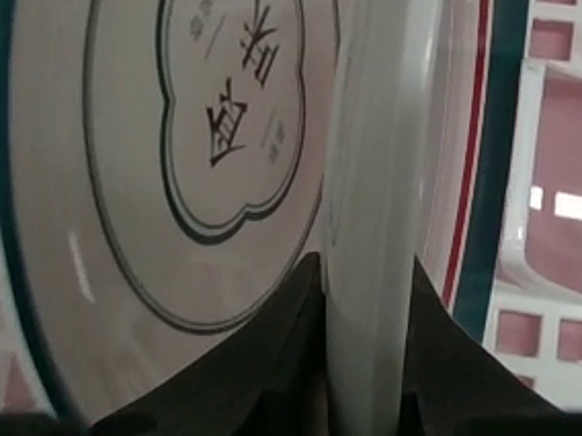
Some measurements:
<question>If you stretched a string from the spot at 140,17 straight to the spot at 183,101, how long would it be (centimetres)? Format: JSON</question>
<answer>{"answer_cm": 2.3}</answer>
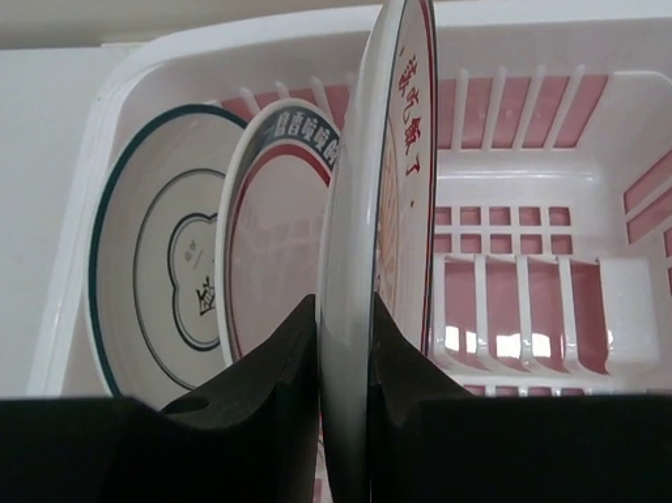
<question>If you stretched a string from the spot at 81,197 straight to the spot at 16,136, how long would it be (centimetres)? Format: JSON</question>
<answer>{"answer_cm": 26.7}</answer>
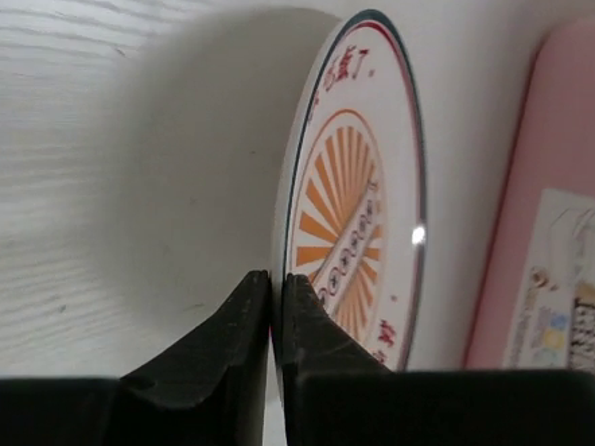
<question>If you stretched a string from the spot at 198,363 straight to the spot at 536,237, how long would it be (centimetres)? Format: JSON</question>
<answer>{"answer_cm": 31.6}</answer>
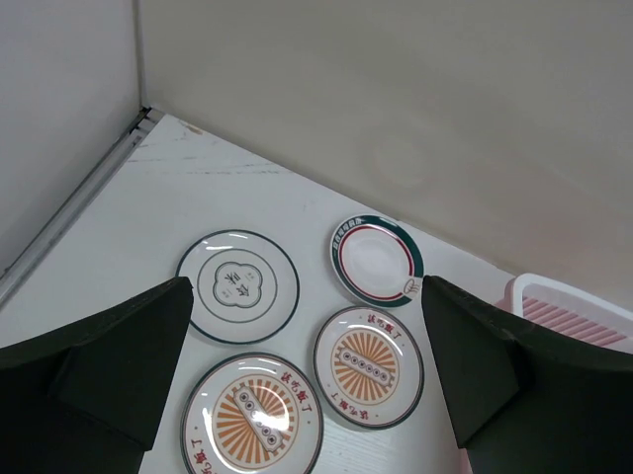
<question>If you stretched a string from the spot at 327,268 straight to the spot at 473,181, how long would it be (centimetres)? Format: JSON</question>
<answer>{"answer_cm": 27.7}</answer>
